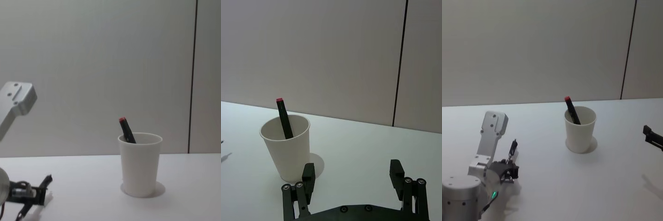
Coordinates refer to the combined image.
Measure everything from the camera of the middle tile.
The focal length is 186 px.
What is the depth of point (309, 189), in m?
0.152
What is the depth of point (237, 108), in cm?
63.5
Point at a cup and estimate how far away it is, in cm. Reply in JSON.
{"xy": [287, 150], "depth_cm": 31.2}
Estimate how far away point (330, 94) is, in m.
0.541
